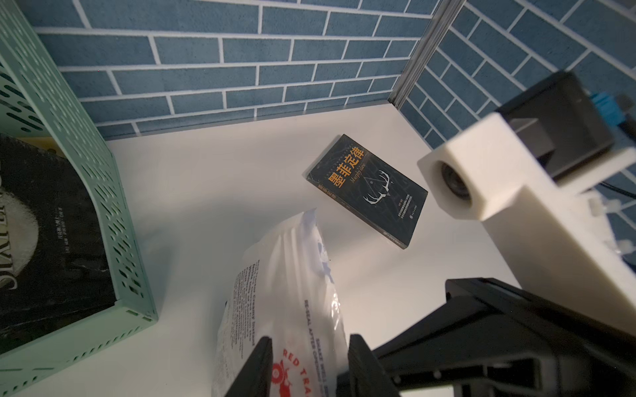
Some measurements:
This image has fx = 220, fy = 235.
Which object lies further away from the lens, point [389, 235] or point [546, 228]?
Point [389, 235]
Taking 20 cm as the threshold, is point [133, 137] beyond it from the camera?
Yes
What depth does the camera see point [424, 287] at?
35.8 cm
